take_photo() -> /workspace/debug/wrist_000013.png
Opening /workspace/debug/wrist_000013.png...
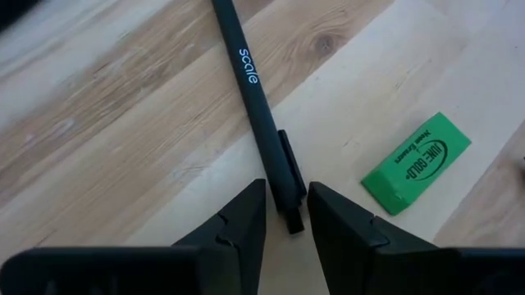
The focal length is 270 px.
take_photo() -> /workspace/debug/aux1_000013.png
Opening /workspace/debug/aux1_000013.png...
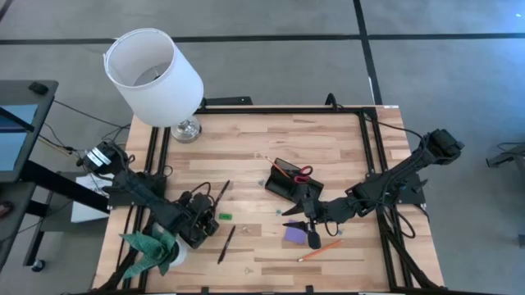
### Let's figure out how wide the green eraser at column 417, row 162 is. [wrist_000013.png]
Approximately 2.0 centimeters

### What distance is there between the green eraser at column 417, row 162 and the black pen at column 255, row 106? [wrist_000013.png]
Approximately 7.3 centimeters

